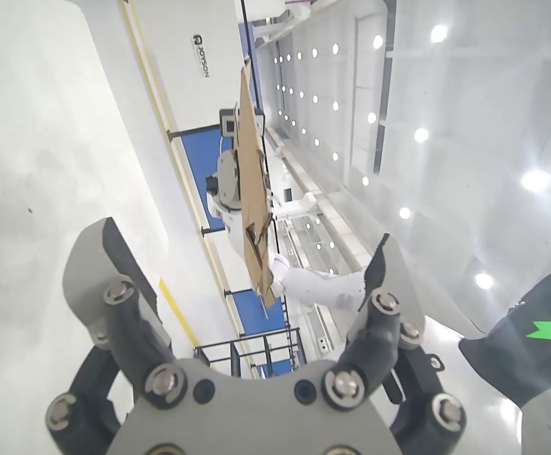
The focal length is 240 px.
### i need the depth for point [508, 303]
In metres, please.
3.41

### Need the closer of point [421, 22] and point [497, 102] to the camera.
point [497, 102]

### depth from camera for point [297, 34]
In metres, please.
6.32

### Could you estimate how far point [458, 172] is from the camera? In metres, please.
3.72

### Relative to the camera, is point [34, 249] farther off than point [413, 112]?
No

